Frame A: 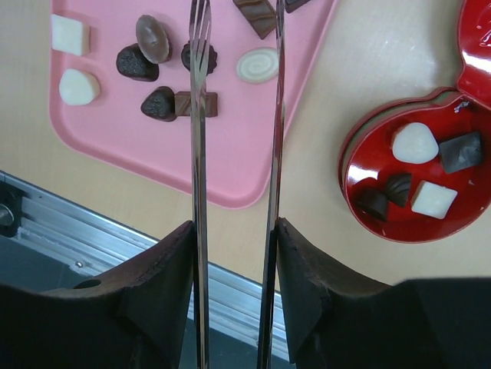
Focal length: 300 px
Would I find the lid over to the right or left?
right

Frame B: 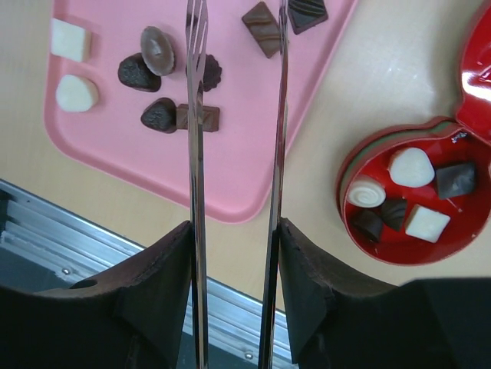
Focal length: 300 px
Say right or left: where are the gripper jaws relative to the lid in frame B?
left

